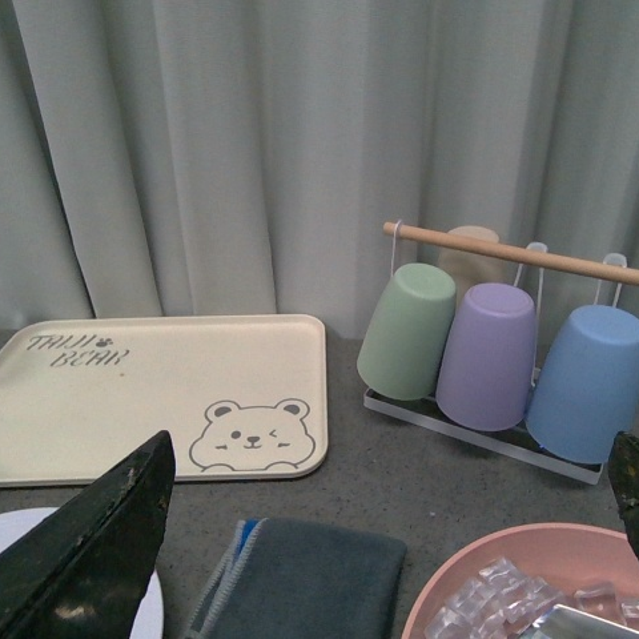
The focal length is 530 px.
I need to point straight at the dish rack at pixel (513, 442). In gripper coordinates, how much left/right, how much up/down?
The sideways and vertical offset from the gripper's axis to the dish rack at pixel (513, 442) is 5.9 inches right and 10.3 inches down.

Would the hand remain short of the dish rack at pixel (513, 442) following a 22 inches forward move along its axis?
No.

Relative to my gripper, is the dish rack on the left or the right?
To line up with the dish rack, the gripper must shift right.

